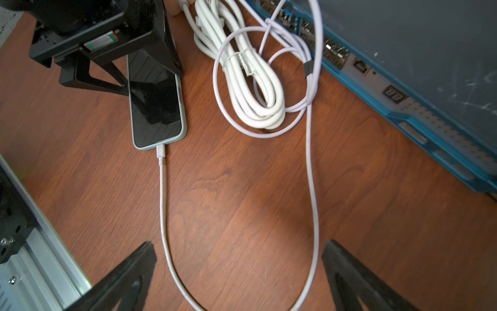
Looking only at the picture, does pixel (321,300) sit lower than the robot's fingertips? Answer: yes
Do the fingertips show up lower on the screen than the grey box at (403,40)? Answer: yes
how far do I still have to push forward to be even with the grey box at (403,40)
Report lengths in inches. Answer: 4
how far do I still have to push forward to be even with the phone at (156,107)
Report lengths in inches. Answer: 6
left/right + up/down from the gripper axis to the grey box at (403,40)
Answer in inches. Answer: right: 5 / up: 4
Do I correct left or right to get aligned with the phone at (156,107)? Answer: left
